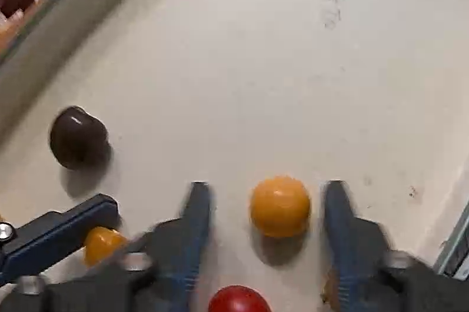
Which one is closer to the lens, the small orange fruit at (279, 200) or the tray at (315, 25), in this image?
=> the small orange fruit
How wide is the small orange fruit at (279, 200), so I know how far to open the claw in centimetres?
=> roughly 2.0 centimeters
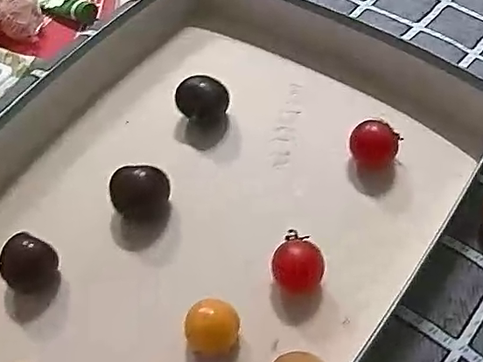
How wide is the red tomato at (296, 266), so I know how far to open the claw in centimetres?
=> roughly 2.2 centimeters
